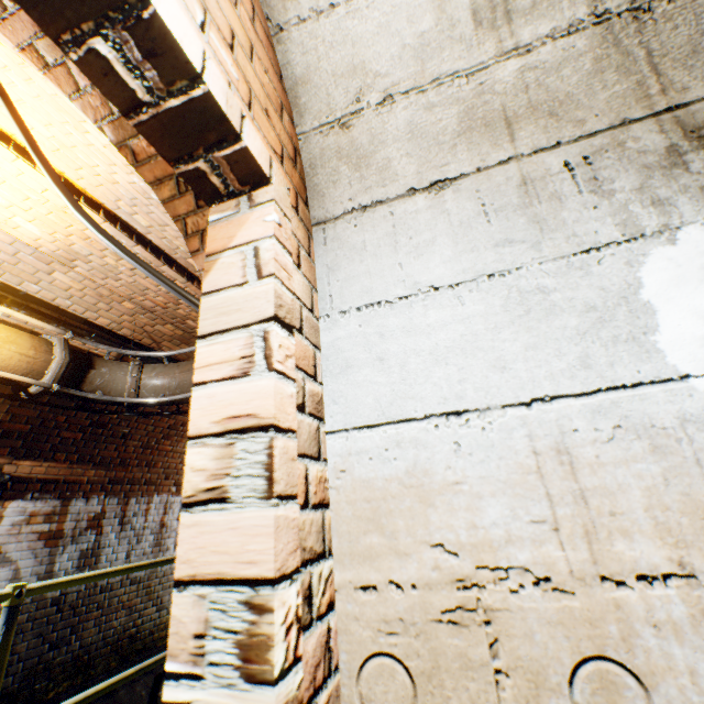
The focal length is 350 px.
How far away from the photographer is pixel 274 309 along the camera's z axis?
2.26ft

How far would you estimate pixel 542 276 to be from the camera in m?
0.85

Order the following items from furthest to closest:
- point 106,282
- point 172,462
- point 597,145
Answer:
point 172,462
point 106,282
point 597,145

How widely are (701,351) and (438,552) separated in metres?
0.66

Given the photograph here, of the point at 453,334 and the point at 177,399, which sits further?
the point at 177,399

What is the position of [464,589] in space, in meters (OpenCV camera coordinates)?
(0.22, 0.46, 0.68)

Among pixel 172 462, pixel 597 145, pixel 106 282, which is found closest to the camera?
pixel 597 145

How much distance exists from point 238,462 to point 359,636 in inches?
18.0

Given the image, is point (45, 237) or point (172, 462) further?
point (172, 462)

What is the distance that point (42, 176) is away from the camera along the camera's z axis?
249 centimetres

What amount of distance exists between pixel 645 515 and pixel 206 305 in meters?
0.94

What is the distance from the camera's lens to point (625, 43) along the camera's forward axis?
94cm

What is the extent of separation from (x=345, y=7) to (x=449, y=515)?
146 centimetres

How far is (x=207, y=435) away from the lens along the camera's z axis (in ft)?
2.08

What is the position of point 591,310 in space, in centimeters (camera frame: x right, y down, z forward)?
(54, -9, 79)

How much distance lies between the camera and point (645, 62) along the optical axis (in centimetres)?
92

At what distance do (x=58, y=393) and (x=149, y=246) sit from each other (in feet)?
5.09

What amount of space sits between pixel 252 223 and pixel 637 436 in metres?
0.91

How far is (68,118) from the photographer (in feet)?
6.80

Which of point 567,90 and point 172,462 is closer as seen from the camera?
point 567,90

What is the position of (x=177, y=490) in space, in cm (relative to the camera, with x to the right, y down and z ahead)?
(-311, 246, 628)

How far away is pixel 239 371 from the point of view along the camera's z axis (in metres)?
0.66

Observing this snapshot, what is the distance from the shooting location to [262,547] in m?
0.53
